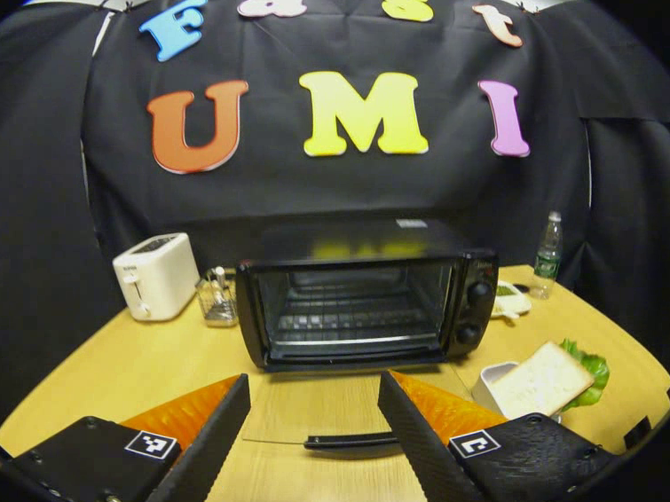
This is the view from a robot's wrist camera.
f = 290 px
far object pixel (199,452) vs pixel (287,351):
pixel (287,351)
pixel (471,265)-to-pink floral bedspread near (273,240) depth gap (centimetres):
Pink floral bedspread not visible
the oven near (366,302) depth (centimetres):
48.8
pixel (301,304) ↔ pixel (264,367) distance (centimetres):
15.6
